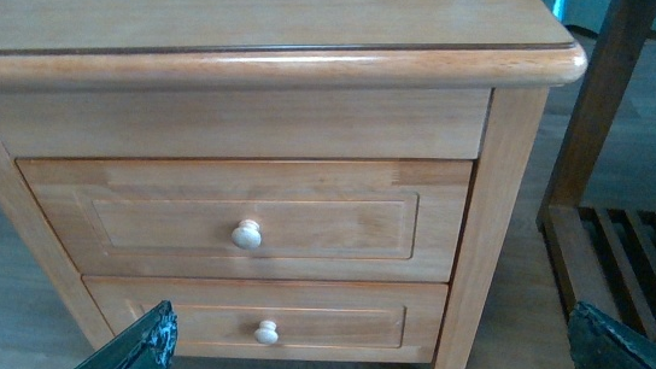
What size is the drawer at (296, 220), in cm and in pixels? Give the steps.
Physical size ≈ 36.2 cm
Opposite edges: (48, 219), (459, 221)
Size in pixels = √((459 − 48)² + (221 − 219)²) = 411 px
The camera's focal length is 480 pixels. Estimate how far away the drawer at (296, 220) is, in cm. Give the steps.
Depth = focal length × physical size ÷ size in pixels = 480 × 36.2 ÷ 411 = 42.3 cm
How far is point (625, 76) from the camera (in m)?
0.631
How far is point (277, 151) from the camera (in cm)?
36.3
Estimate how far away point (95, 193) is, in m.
0.405
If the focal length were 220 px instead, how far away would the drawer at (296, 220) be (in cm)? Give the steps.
Depth = focal length × physical size ÷ size in pixels = 220 × 36.2 ÷ 411 = 19.4 cm
